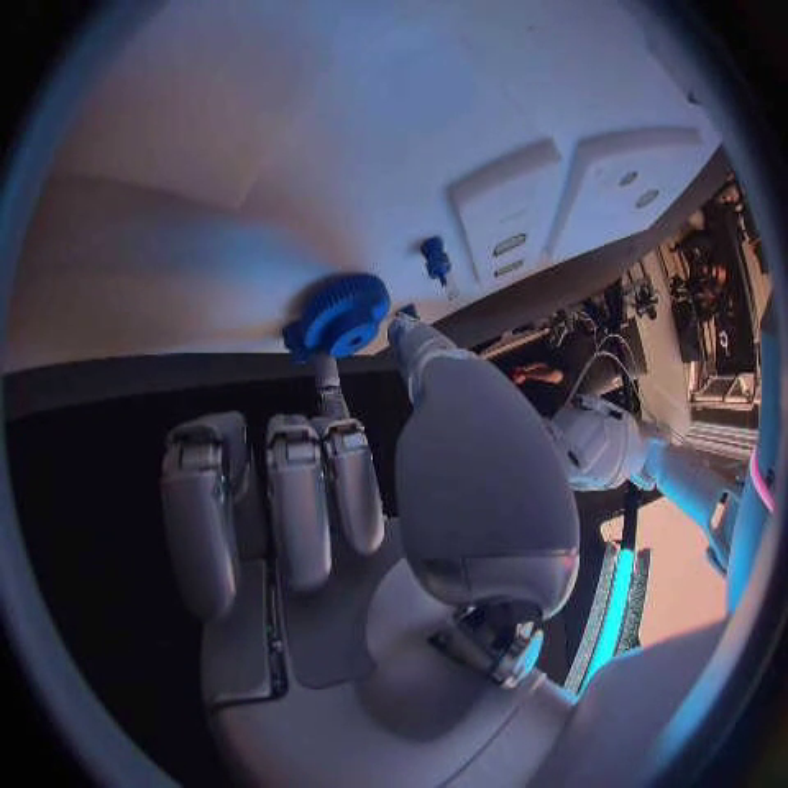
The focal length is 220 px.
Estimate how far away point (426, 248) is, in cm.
11.0
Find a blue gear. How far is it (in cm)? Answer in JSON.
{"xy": [343, 316], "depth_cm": 12.2}
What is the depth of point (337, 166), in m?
0.055
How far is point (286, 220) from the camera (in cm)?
6.8
